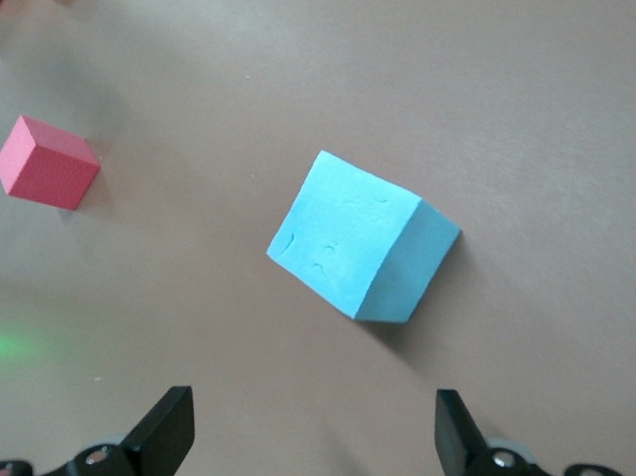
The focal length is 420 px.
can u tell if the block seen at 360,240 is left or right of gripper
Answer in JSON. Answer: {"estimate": "right"}
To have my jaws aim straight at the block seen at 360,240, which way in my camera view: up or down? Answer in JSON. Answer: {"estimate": "up"}
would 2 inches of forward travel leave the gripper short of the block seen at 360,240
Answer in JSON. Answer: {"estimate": false}
